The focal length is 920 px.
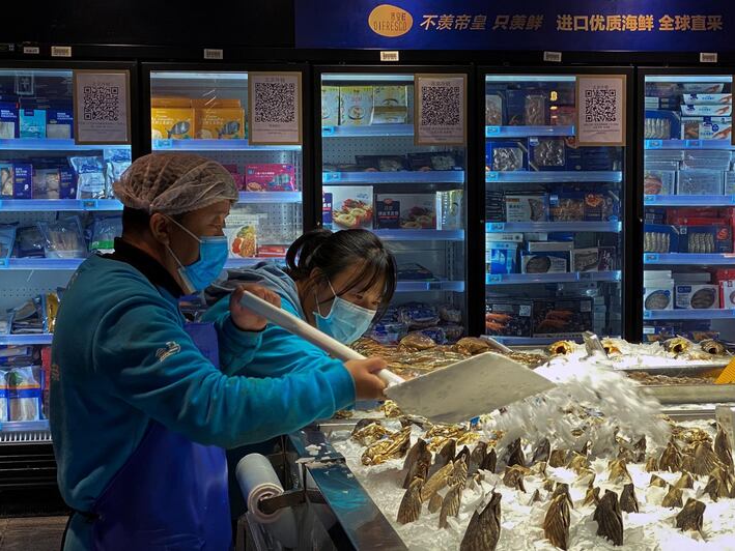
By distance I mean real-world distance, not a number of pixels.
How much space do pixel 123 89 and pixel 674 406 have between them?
3.25m

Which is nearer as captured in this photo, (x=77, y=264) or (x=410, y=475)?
(x=410, y=475)

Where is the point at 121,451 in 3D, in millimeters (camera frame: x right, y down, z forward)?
(-436, 312, 1641)

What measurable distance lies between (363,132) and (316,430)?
9.03 ft

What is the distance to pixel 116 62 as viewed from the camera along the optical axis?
4690mm

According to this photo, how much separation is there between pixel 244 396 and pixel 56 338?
0.39 m

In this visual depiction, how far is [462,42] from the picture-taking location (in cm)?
495

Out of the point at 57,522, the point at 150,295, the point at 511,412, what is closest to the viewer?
the point at 150,295

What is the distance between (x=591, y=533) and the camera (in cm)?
149

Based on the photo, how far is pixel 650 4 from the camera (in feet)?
16.6

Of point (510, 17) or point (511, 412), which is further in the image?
point (510, 17)

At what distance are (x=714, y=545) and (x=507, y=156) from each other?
3987 mm

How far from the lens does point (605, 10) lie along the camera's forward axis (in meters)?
5.04

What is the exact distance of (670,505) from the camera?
1.65m

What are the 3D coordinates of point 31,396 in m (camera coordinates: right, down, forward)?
(-1.81, 0.65, 4.98)

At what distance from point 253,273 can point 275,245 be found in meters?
2.79

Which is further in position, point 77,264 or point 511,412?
point 77,264

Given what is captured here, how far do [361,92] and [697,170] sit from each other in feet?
6.58

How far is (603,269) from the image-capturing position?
17.4ft

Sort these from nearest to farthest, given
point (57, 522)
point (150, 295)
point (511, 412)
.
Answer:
point (150, 295) < point (511, 412) < point (57, 522)

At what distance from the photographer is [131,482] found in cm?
167

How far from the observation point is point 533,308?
17.4ft

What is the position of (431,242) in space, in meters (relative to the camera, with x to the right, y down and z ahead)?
(0.37, -0.19, 5.29)
